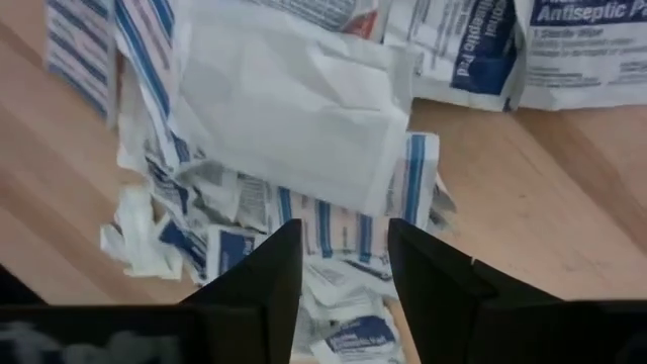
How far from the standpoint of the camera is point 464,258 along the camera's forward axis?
0.252 feet

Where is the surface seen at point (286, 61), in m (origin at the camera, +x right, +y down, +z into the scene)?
(-0.012, -0.041, 0.111)

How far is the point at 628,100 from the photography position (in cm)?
10.1

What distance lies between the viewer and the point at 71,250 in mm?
220

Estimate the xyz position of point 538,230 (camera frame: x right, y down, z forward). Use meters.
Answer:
(0.085, 0.019, 0.127)

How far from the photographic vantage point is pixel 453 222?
136mm

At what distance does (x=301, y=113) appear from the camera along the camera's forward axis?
0.377 ft

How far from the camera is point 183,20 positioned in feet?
0.38

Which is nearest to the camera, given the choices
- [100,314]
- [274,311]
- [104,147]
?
[100,314]

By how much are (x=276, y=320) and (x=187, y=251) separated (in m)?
0.14

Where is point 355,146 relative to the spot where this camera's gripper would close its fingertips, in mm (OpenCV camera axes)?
(1, -31, 5)

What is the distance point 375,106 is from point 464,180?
0.05m

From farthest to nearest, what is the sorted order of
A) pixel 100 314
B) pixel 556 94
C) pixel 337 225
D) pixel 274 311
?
pixel 337 225
pixel 556 94
pixel 274 311
pixel 100 314

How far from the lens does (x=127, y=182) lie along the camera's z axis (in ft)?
0.59

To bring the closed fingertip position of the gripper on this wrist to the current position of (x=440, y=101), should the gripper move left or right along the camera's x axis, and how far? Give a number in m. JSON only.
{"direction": "right", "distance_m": 0.033}

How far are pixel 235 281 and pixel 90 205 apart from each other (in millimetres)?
179

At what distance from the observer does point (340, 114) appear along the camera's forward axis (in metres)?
0.11

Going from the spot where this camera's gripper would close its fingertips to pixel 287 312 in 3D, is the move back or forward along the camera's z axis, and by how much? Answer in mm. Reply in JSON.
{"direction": "back", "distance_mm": 31}

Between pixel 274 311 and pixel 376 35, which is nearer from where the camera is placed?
pixel 274 311

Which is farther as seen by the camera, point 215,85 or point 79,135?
point 79,135

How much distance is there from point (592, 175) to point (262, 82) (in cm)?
12.0

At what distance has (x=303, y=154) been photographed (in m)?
0.12

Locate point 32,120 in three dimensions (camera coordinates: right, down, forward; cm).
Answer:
(-16.2, -3.4, 18.3)

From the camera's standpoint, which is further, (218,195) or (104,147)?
(104,147)

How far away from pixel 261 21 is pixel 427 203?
87 millimetres

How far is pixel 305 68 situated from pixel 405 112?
0.04 metres

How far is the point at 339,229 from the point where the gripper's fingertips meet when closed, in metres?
0.02
